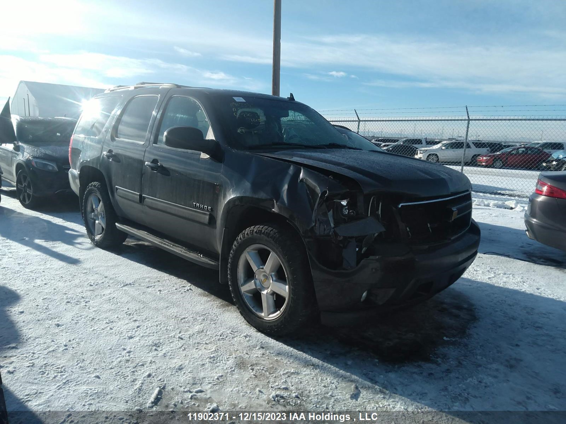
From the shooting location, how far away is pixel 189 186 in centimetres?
365

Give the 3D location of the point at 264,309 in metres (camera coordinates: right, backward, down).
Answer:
(-0.14, -3.14, 0.71)

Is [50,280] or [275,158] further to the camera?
[50,280]

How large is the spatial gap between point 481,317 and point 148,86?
3.94m

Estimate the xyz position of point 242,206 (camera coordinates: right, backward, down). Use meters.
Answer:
(-0.30, -3.22, -0.04)

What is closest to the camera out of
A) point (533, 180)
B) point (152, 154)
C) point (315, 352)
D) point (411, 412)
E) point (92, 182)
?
point (411, 412)

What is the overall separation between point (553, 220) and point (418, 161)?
6.95ft

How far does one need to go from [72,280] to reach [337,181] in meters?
2.92

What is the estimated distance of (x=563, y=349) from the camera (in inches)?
121

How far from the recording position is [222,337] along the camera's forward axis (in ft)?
10.3

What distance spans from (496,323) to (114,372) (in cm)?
289

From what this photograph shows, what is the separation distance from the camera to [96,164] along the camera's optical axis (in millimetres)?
4945

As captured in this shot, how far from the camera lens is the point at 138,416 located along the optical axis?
226cm

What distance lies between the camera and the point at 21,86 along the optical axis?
34.4 metres

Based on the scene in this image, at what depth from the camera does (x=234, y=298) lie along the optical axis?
11.1 feet

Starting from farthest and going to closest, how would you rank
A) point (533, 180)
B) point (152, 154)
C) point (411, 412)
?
point (533, 180) → point (152, 154) → point (411, 412)

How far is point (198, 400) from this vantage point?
2.41m

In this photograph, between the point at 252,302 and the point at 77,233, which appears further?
the point at 77,233

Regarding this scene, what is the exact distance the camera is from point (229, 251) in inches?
135

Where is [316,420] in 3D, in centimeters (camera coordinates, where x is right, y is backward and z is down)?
(18, -228, 111)

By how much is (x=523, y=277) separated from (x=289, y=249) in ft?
10.1

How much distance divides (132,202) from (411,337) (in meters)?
2.97

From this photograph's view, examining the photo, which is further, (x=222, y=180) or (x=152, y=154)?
(x=152, y=154)
